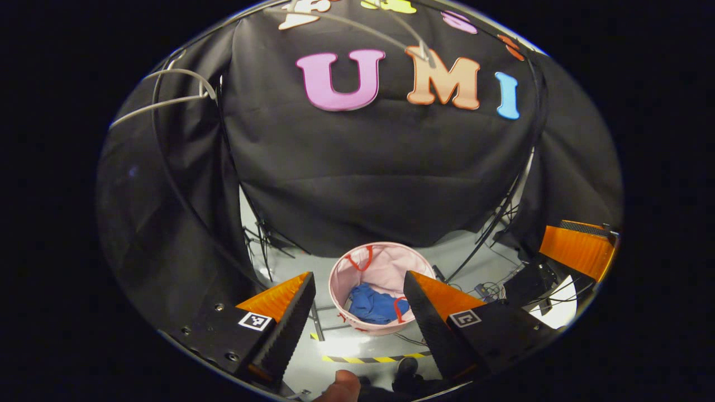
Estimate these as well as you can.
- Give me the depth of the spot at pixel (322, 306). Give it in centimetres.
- It's 84.5 centimetres away.
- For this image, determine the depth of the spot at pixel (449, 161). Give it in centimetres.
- The depth is 65.1 centimetres.
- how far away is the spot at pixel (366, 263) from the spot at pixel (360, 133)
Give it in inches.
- It's about 22.5 inches.
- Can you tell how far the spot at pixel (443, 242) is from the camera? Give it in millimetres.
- Approximately 1156 millimetres.
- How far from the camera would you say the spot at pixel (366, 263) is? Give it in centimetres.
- The spot at pixel (366, 263) sits about 68.9 centimetres away.
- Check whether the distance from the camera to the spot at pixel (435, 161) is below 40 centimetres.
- nope
